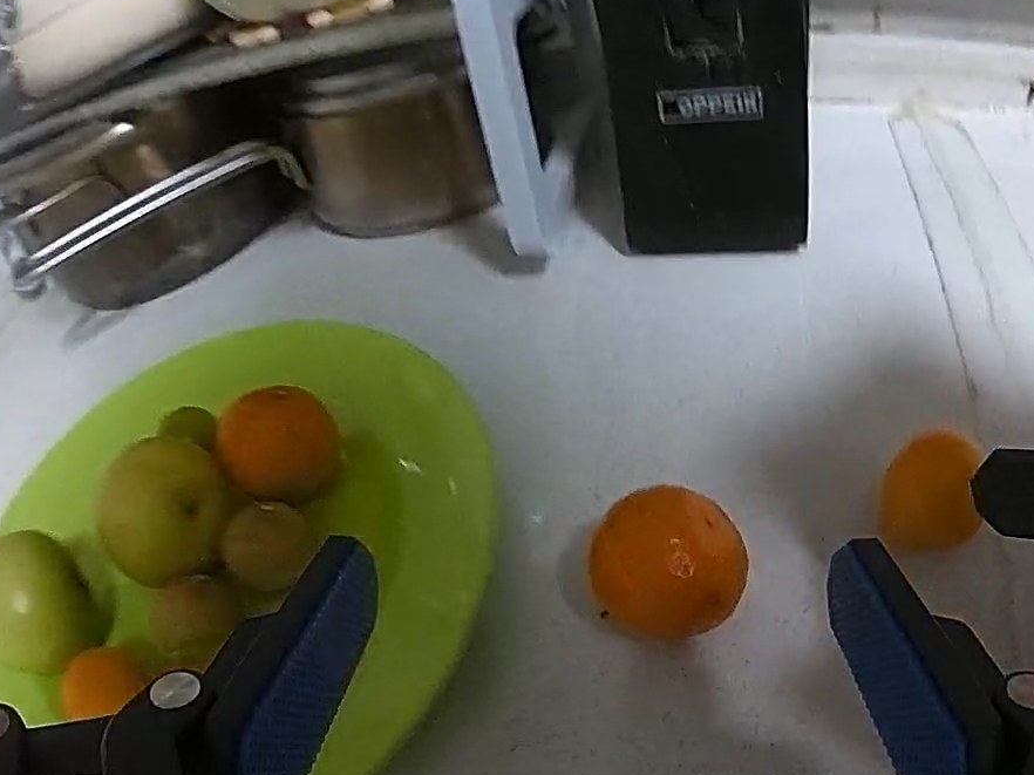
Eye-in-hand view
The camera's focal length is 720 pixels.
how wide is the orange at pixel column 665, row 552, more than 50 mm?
No.
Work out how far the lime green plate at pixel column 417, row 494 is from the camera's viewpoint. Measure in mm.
217 mm.
